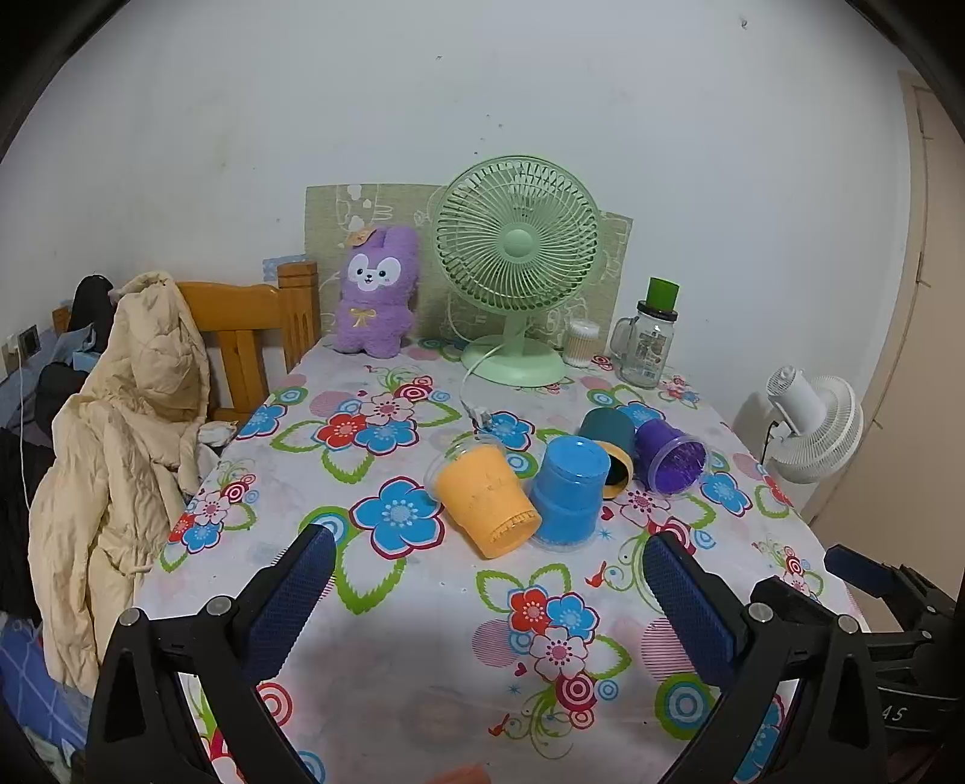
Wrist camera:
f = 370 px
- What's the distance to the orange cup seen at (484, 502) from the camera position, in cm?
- 27.3 centimeters
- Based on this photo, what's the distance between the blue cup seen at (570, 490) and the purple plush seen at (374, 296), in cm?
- 44.1 centimeters
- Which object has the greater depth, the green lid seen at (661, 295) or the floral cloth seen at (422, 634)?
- the green lid
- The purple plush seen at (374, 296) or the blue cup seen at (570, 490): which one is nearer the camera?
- the blue cup
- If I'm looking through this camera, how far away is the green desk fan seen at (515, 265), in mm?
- 426 millimeters
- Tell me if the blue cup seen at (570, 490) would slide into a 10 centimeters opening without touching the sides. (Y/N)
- Y
